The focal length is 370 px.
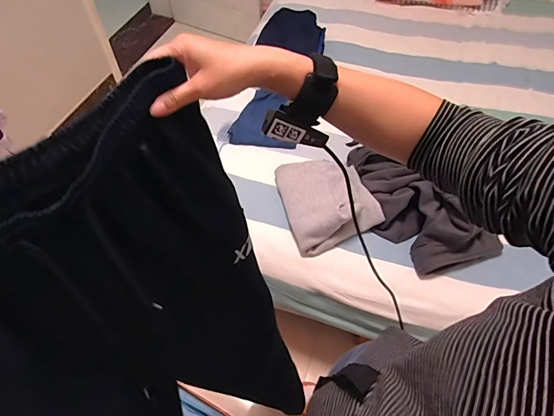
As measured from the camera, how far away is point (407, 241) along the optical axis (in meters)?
1.04

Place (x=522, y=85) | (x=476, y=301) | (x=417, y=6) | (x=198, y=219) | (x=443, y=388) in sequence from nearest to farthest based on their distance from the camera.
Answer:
(x=443, y=388) < (x=198, y=219) < (x=476, y=301) < (x=522, y=85) < (x=417, y=6)

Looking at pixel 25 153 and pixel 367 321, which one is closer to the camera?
pixel 25 153

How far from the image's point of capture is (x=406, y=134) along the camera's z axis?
1.258ft

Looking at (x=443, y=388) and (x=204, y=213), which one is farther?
(x=204, y=213)

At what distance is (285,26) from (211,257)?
1359 millimetres

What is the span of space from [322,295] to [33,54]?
2150mm

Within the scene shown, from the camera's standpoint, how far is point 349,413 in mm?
437

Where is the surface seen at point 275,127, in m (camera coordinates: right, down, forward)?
(-0.002, -0.087, 0.393)

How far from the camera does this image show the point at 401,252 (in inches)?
40.79

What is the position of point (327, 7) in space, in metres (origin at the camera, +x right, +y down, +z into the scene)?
(0.241, -0.972, 1.751)

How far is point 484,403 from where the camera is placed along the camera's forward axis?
0.785ft

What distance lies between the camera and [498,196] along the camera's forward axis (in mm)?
314

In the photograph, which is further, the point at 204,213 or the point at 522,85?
the point at 522,85

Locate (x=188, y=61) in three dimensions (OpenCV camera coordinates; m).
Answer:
(-0.087, -0.142, 0.344)

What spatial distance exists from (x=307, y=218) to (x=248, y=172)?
38.1 centimetres

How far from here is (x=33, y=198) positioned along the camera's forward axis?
0.978ft

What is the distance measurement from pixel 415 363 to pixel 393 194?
76.0 cm

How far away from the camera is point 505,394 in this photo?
23.4cm

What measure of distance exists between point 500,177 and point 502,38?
1.57 metres

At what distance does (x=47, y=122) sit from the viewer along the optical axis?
89.43 inches

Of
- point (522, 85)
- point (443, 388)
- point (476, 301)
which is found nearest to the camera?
point (443, 388)

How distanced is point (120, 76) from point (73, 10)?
17.83 inches
